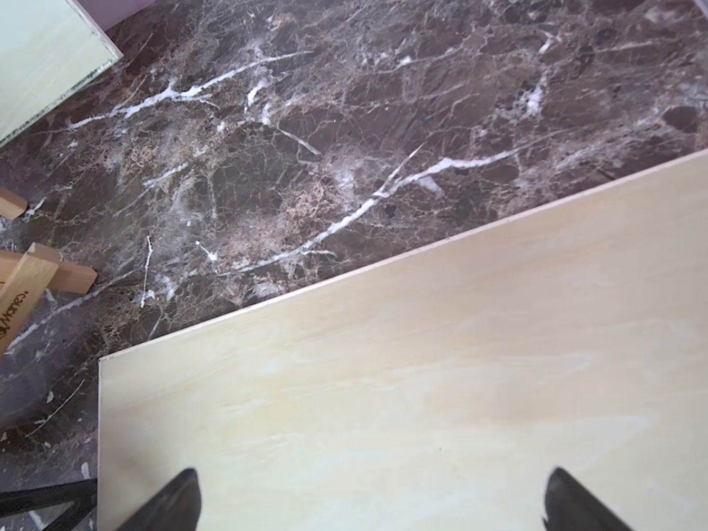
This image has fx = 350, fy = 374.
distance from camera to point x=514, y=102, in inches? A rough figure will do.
Roughly 9 inches.
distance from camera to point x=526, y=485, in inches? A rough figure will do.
Roughly 7 inches.
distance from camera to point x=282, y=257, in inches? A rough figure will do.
Roughly 10 inches.
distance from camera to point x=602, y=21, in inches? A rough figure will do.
Roughly 8 inches.
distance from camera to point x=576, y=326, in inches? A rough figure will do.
Roughly 7 inches.
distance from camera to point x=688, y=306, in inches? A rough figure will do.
Roughly 7 inches.
